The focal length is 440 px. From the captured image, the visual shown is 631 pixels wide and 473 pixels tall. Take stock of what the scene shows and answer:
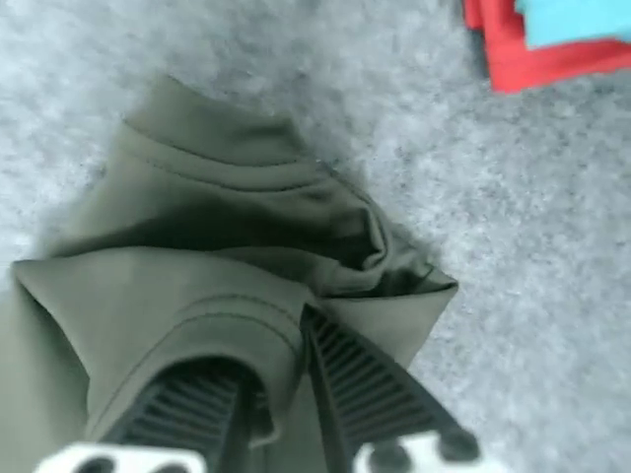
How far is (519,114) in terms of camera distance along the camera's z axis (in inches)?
6.28

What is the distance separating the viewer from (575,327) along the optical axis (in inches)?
6.67

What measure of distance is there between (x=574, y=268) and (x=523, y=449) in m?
0.075

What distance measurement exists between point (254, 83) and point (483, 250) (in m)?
0.105

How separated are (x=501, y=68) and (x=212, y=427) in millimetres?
129

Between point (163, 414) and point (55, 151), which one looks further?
point (55, 151)

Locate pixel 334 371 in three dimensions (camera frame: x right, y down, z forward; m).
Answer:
(0.005, 0.031, 0.101)

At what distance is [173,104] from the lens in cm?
14.9

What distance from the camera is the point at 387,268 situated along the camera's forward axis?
15.1 centimetres

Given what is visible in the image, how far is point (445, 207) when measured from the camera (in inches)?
6.53

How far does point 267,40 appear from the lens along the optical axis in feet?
0.528

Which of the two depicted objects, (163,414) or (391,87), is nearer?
(163,414)

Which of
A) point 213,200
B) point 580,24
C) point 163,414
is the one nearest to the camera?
point 163,414

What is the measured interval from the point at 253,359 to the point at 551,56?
0.115 meters

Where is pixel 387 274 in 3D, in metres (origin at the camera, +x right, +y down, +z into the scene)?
(0.025, 0.013, 0.152)

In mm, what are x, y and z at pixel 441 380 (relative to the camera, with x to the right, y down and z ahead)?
(50, 57, 176)

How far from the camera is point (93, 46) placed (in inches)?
6.50

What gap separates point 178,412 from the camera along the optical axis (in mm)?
87

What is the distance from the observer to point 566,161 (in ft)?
0.528

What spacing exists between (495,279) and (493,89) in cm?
6.9

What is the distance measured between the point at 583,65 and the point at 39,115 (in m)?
0.185

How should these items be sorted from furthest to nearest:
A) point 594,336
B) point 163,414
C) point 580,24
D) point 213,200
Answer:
point 594,336, point 213,200, point 580,24, point 163,414

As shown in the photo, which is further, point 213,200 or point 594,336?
point 594,336
